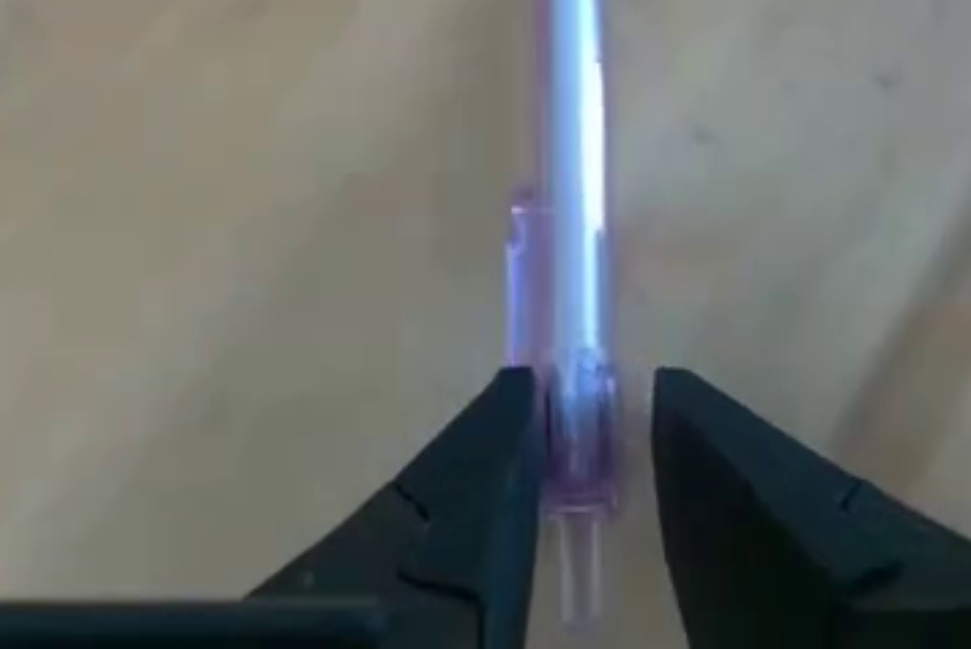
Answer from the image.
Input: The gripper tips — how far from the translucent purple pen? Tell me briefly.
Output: About 1.9 centimeters from the translucent purple pen.
